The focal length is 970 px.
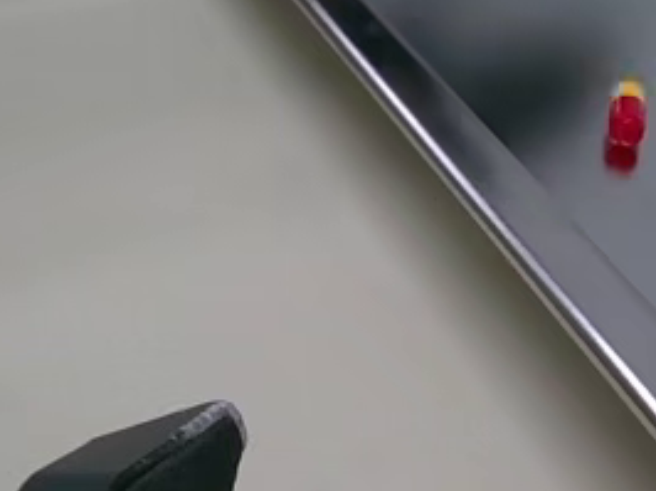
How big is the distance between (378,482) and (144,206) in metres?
0.08

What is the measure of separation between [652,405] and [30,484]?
0.07m

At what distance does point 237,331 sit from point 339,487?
36 millimetres

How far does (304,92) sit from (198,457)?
5.21 inches

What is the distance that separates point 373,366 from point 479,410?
0.02 meters

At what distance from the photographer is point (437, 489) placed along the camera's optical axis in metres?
0.13

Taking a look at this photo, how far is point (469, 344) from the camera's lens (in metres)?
0.15

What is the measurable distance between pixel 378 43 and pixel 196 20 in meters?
0.07

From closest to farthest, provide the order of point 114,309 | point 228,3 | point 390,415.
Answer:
1. point 390,415
2. point 114,309
3. point 228,3

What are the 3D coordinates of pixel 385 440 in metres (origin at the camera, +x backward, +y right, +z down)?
(-0.140, 0.008, 0.028)

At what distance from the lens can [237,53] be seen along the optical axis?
0.23 m

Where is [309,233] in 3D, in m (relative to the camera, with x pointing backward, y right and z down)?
(-0.178, -0.003, -0.002)

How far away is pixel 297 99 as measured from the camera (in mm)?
212

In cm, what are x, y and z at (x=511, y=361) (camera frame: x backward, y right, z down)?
(-15.1, 2.9, 1.8)

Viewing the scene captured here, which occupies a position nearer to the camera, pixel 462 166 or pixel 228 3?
pixel 462 166

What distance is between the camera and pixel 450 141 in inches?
6.09

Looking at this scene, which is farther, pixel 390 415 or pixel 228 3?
pixel 228 3

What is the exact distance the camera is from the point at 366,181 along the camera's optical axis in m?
0.19

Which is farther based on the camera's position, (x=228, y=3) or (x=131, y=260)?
(x=228, y=3)

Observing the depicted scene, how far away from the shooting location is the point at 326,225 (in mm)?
180

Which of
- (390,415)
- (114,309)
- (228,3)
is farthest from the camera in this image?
(228,3)

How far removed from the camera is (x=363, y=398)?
0.15 m

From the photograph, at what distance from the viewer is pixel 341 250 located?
0.571ft
